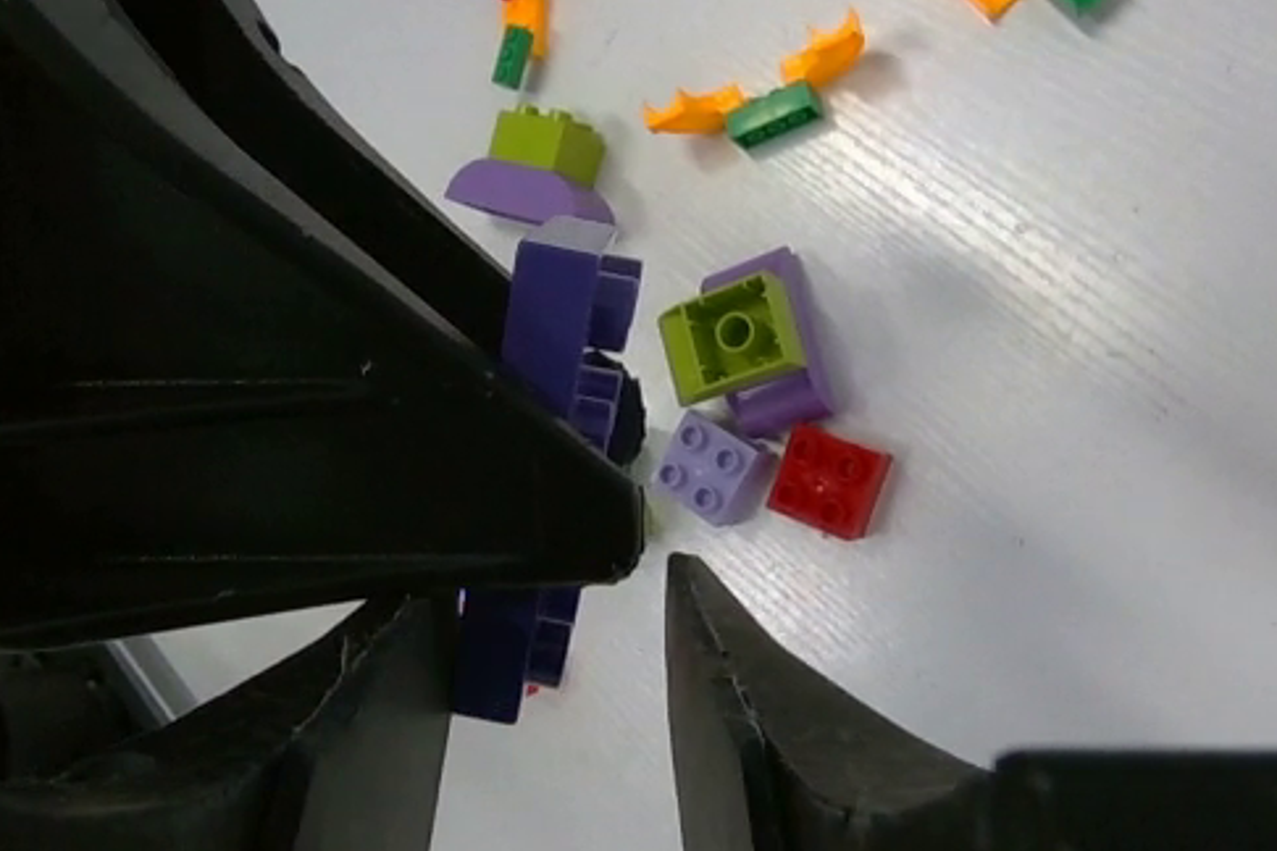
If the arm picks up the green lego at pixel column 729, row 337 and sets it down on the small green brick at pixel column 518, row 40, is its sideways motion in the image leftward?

Yes.

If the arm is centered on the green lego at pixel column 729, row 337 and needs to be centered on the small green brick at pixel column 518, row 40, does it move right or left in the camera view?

Left.

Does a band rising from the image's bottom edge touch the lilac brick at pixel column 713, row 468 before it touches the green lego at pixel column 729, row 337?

Yes.

